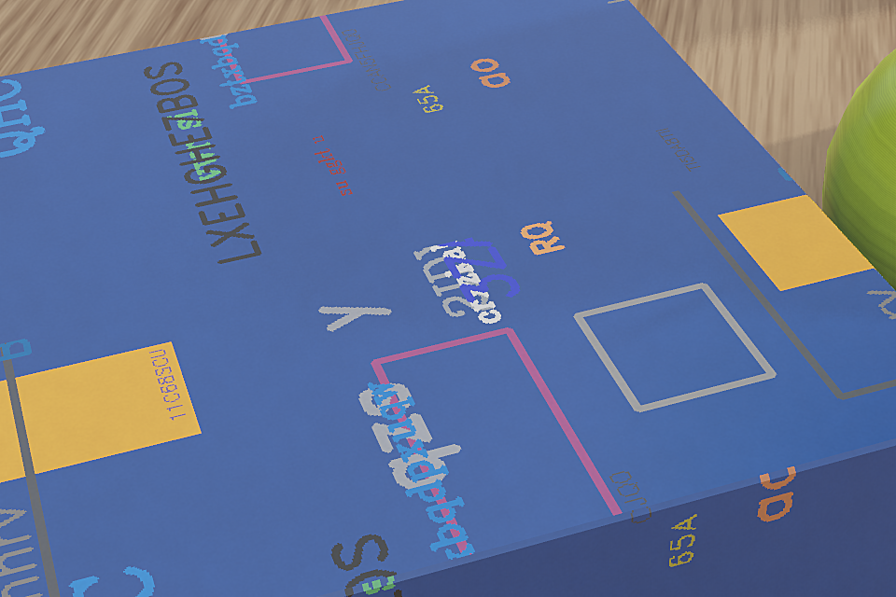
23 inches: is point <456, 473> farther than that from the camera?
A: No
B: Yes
A
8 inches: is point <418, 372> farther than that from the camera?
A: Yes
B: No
A
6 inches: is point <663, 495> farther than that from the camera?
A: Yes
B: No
A
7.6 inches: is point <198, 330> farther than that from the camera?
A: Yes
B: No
A
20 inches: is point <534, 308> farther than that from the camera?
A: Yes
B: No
B
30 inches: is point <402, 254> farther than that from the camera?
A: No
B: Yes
A
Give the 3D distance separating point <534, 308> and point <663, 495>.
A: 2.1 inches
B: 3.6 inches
A
